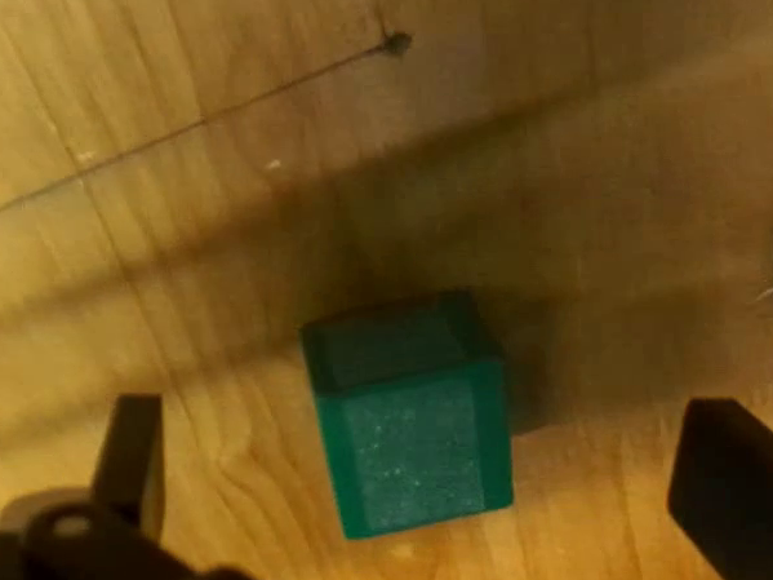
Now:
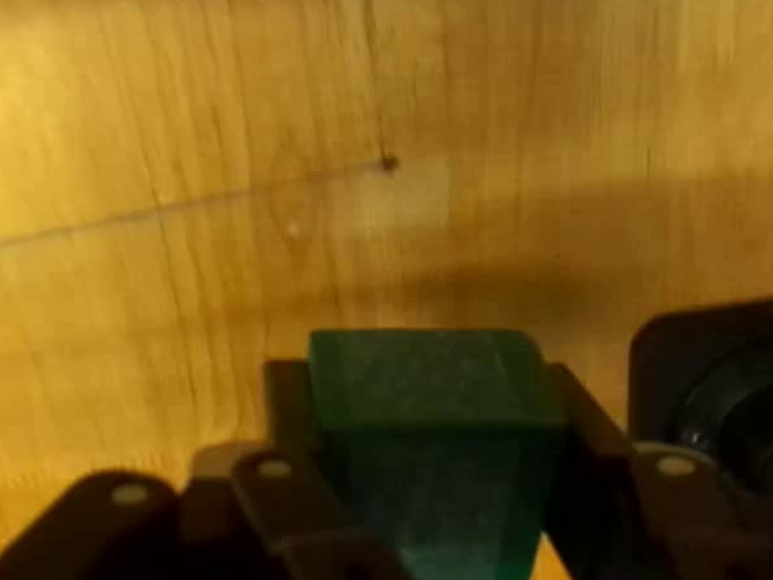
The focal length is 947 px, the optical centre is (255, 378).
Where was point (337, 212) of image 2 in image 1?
[332, 125]
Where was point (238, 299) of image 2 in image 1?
[215, 268]
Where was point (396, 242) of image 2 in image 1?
[424, 154]
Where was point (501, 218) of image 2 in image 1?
[570, 91]
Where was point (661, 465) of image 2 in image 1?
on the gripper
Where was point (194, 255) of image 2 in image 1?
[144, 226]
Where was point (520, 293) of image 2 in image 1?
[610, 192]
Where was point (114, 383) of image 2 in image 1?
[78, 411]
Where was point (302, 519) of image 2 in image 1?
on the gripper
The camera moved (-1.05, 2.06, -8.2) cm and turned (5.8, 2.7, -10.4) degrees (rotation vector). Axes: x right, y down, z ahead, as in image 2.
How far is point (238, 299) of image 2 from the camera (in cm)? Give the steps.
Match in image 1: (215, 268)
Lens distortion: small
Without the rotation = (215, 268) rotated by (-5.8, -2.7, 10.4) degrees = (183, 354)
Disparity in x = 183 - 238 = -55 px
Pixels from centre = 183 - 255 = -72 px
Depth = (focal length * move right - pixels from centre * move ahead) / disparity = (947 * (-1.05) - (-72) * (-8.2)) / (-55) = (-994.35 - 590.4) / (-55) = -1584.75 / (-55) = 28.8 cm
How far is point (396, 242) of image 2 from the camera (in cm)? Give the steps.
Match in image 1: (424, 154)
Lens distortion: small
Without the rotation = (424, 154) rotated by (-5.8, -2.7, 10.4) degrees = (404, 283)
Disparity in y = 283 - 242 = 41 px
Pixels from centre = 283 - 378 = -95 px
Depth = (focal length * move down - pixels from centre * move ahead) / disparity = (947 * 2.06 - (-95) * (-8.2)) / 41 = (1950.82 - 779) / 41 = 1171.82 / 41 = 28.6 cm
